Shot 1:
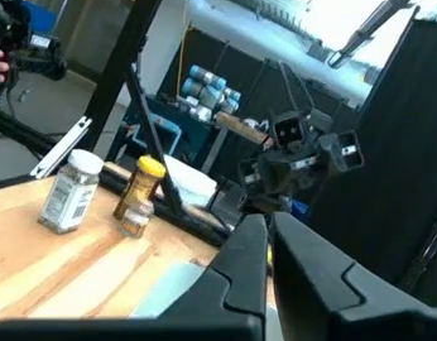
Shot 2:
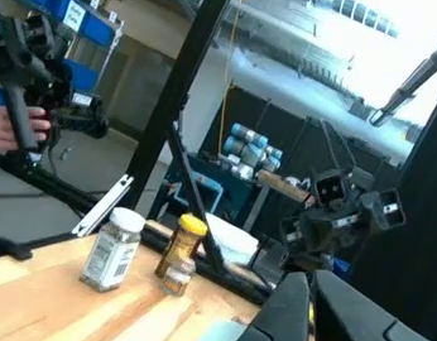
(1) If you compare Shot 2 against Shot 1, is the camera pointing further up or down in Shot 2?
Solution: up
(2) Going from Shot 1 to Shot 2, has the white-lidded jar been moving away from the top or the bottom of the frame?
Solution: the top
